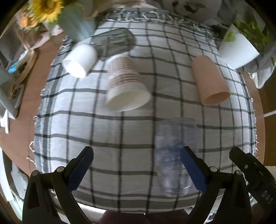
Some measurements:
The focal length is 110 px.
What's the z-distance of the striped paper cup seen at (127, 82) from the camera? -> Approx. 5.7 inches
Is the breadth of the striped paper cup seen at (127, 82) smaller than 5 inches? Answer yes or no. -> Yes
